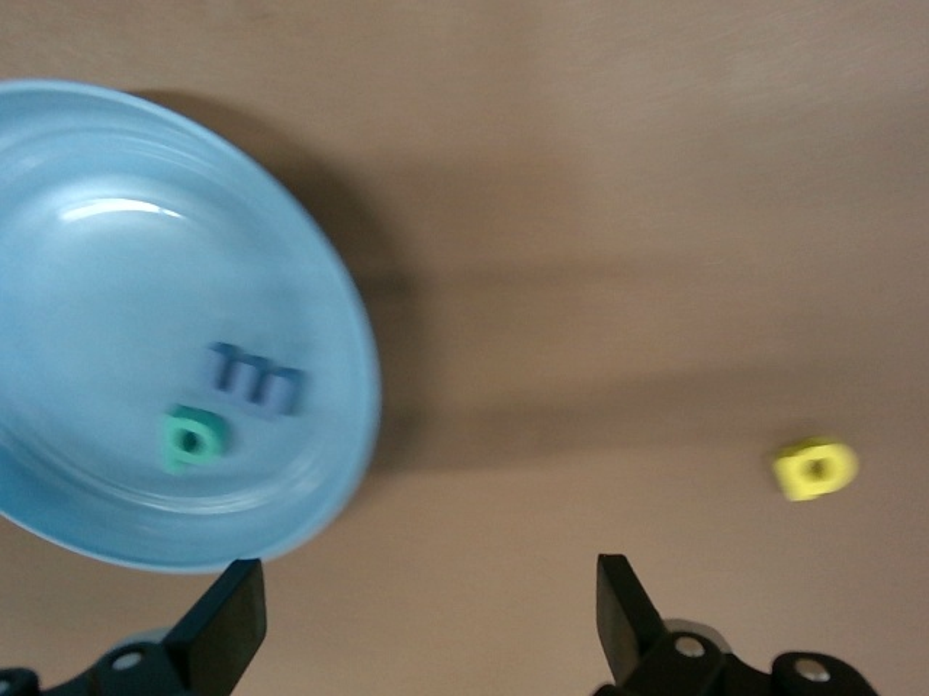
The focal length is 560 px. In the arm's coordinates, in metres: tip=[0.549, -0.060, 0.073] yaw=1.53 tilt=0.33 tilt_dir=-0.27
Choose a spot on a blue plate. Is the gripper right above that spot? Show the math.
Blue plate: at (192, 390)
Going straight down, the gripper lands at: (458, 423)
Gap right in the picture: about -0.112 m
Gap up in the picture: about 0.016 m
Picture right, in the arm's axes = (cos(yaw), sin(yaw)) = (cos(1.53), sin(1.53)) = (0.041, 0.999)
Picture up, in the arm's axes = (-sin(yaw), cos(yaw)) = (-0.999, 0.041)
Move = gap right * picture right + gap up * picture up = -0.112 * (0.041, 0.999) + 0.016 * (-0.999, 0.041) = (-0.021, -0.111) m
New position = tip + move = (0.549, -0.060) + (-0.021, -0.111) = (0.528, -0.171) m
Length of the move = sqrt((-0.021)^2 + (-0.111)^2) = 0.113 m
Lined up (within 0.02 m)? 0.113 >= 0.02, so no
